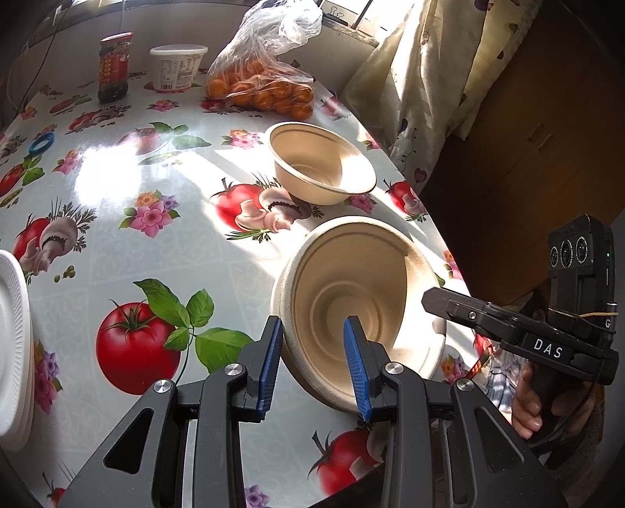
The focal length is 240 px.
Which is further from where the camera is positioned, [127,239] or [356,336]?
[127,239]

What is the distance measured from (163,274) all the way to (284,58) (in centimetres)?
63.2

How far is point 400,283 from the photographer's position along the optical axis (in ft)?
0.601

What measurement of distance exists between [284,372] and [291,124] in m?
0.264

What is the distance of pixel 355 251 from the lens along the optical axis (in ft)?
0.574

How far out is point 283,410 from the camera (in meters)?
0.145

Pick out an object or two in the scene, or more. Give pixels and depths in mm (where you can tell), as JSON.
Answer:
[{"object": "blue ring", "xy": [41, 143]}, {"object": "white tub", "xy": [178, 67]}, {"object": "red jar", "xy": [113, 67]}, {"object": "curtain", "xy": [422, 78], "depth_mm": 414}]

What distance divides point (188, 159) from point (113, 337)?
0.680ft

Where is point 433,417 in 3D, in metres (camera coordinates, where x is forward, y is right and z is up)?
(0.063, 0.043, -0.054)

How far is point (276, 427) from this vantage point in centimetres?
13.6

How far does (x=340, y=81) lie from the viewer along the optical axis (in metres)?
0.584

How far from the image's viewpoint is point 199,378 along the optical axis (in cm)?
13.6

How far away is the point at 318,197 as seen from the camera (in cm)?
23.2

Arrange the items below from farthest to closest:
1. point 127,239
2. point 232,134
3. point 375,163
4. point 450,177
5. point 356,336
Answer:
1. point 450,177
2. point 375,163
3. point 232,134
4. point 127,239
5. point 356,336

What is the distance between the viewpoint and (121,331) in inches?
5.02

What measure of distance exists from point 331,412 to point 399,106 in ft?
2.147

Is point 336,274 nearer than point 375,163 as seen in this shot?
Yes

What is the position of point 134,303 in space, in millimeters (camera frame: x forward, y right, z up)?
(142, -131, -30)
